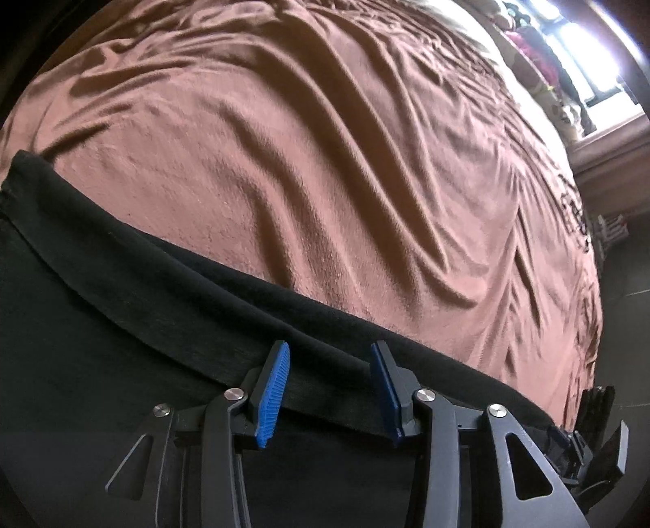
Camera distance of the wrinkled brown cover at <305, 142>? (in centimeters)
15.5

Camera distance of pixel <319, 200>? (in centimeters)
14.9

Camera distance of pixel <397, 80>? (in centimeters)
18.8

Camera distance of pixel <170, 380>? (in centimeters)
9.4

Camera distance of pixel <457, 258>? (in centimeters)
18.7

Camera distance of pixel <131, 235>? (in centimeters)
9.3

For pixel <258, 78> and pixel <326, 346>, whose distance to the camera is larger?
pixel <258, 78>

